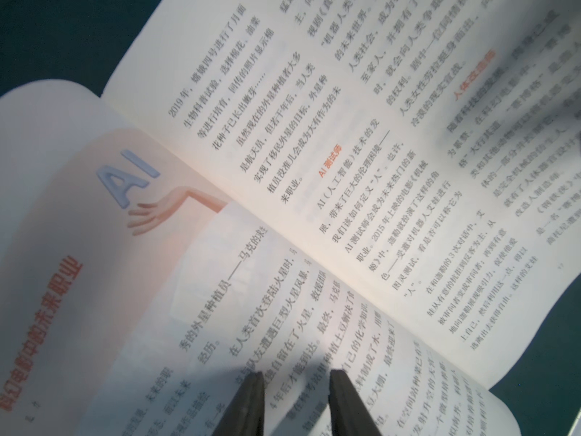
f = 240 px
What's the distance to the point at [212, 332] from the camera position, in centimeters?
9.1 cm
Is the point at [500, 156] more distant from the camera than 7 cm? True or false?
true
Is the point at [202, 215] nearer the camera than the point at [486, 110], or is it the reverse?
the point at [202, 215]
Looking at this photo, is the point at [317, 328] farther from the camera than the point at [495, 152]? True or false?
false
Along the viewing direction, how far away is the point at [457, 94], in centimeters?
12.7 cm
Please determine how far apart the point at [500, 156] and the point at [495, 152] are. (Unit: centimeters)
0.4 cm
